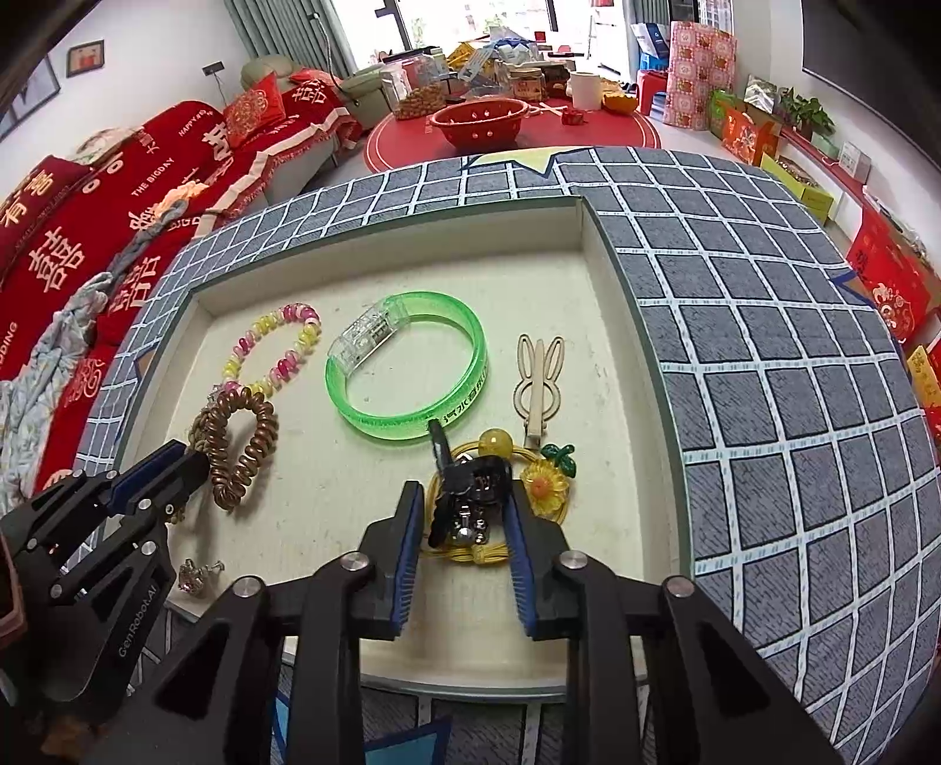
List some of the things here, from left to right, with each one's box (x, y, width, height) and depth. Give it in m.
- white shallow tray: [120, 198, 569, 499]; 0.185 m
- colorful beaded bracelet: [218, 303, 103, 95]; 0.180 m
- green plastic bracelet: [325, 291, 162, 149]; 0.172 m
- red plastic basket: [431, 98, 98, 56]; 0.466 m
- small metal hair clip: [513, 334, 52, 117]; 0.153 m

